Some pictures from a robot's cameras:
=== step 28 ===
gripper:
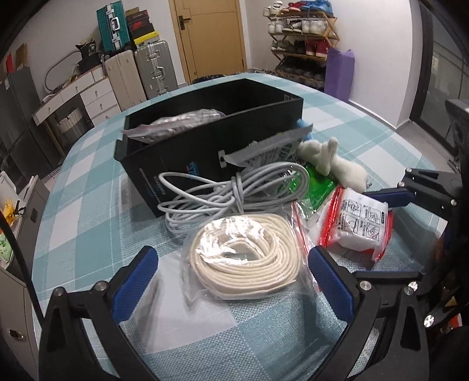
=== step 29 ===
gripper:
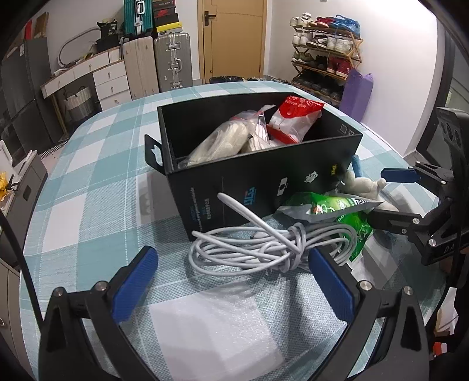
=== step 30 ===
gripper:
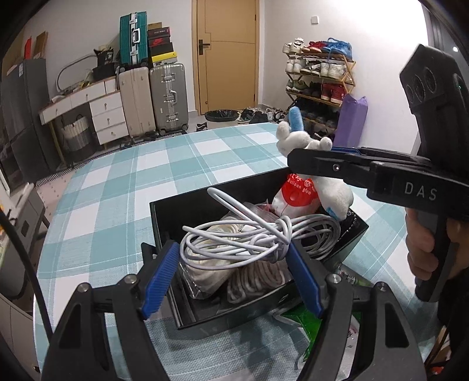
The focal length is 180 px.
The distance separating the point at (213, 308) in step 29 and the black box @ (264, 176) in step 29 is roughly 9.9 cm.
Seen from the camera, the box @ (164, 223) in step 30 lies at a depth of 17.5 cm.
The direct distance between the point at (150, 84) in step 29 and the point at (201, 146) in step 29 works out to 180.0 cm.
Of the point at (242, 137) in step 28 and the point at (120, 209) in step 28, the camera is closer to the point at (242, 137) in step 28.
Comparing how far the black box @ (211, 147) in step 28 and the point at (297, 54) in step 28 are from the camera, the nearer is the black box @ (211, 147) in step 28.
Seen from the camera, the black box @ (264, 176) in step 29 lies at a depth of 11.9 cm.
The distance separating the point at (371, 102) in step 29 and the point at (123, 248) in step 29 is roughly 175.4 cm.
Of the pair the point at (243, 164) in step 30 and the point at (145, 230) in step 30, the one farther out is the point at (243, 164) in step 30.
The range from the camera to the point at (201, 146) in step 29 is 17.5 cm.
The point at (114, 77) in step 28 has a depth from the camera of 117.4 cm.
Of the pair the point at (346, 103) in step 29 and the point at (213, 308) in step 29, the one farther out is the point at (346, 103) in step 29.
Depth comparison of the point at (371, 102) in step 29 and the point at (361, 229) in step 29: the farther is the point at (371, 102) in step 29.
